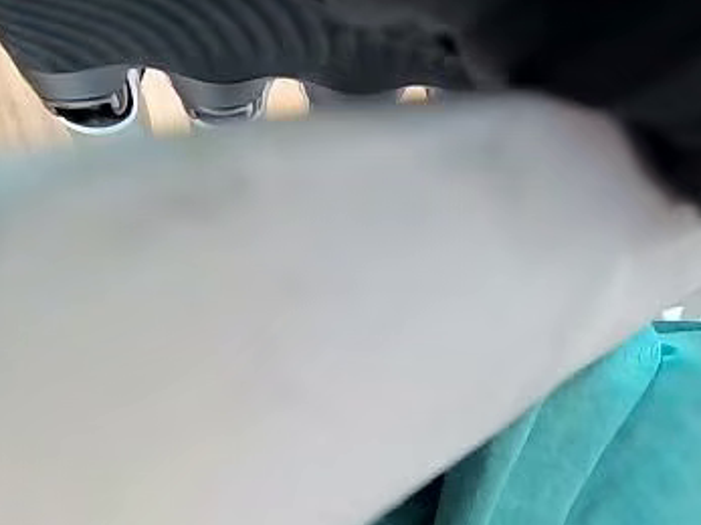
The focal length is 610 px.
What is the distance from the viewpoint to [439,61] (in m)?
0.06

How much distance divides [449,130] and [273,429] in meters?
0.04

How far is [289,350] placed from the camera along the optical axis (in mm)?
65

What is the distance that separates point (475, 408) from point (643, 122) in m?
0.04

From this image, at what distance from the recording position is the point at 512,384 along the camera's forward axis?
82mm

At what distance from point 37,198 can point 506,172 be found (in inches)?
1.78

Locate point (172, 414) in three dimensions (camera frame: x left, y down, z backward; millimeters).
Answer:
(18, 15, -60)

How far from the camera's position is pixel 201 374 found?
0.199ft

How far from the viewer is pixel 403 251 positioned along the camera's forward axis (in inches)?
2.61

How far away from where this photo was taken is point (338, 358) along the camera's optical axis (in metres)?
0.07

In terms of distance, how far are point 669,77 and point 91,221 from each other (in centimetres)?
5.0

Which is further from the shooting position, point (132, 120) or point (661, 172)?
point (132, 120)

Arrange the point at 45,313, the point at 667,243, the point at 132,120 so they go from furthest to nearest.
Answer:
the point at 132,120 → the point at 667,243 → the point at 45,313

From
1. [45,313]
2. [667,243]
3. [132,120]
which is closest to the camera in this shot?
[45,313]

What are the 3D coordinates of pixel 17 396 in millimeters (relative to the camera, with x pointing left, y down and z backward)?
(29, 12, -53)

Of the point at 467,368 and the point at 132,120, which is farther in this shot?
the point at 132,120

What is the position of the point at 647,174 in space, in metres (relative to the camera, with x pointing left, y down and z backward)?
(-0.033, -0.010, -0.068)

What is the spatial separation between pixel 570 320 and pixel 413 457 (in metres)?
0.03

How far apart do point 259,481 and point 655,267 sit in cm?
5.5

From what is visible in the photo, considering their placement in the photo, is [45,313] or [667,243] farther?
[667,243]

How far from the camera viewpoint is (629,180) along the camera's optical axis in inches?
2.70

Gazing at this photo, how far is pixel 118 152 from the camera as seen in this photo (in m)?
0.06

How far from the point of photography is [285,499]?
0.07 metres
